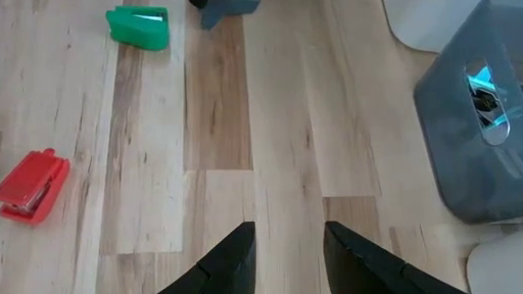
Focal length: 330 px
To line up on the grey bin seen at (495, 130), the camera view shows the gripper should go up.
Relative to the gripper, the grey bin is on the right.
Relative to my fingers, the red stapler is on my left.
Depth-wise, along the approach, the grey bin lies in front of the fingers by 8.8 centimetres.
